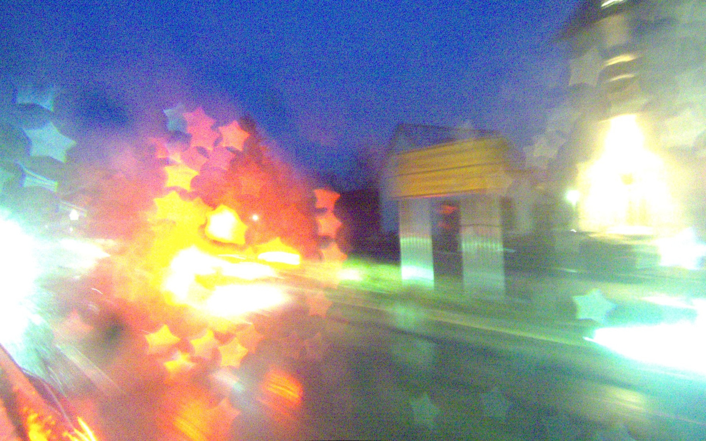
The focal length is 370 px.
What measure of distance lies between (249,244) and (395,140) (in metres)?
3.64

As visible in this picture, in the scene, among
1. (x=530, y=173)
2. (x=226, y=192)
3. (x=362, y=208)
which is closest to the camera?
(x=530, y=173)

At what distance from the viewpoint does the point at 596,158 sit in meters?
14.3

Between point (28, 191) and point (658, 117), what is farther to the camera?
point (28, 191)

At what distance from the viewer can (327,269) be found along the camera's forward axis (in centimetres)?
833

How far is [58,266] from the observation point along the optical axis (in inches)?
573

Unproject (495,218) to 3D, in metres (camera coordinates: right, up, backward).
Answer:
(2.41, 0.01, -5.97)

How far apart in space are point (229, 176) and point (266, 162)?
700 centimetres

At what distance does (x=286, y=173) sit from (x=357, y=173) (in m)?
26.9

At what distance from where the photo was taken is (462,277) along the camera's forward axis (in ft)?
21.7

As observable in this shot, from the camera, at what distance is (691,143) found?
1185cm

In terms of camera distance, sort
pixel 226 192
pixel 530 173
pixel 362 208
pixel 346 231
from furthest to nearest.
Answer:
pixel 226 192 > pixel 346 231 > pixel 362 208 > pixel 530 173

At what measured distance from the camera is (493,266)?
231 inches

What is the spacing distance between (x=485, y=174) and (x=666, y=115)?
10862mm

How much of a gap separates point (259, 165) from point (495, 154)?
2393 inches

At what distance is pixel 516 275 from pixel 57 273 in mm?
14095

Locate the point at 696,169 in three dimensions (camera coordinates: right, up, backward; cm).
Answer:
(1121, 157, -1179)

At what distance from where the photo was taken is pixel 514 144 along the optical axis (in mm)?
5745

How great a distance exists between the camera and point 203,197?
77126 mm

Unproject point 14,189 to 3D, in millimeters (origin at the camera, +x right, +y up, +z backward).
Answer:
(-66237, 5786, -72852)

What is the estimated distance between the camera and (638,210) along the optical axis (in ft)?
43.5

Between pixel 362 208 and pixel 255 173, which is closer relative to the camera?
pixel 362 208

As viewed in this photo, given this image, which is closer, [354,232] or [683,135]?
[683,135]
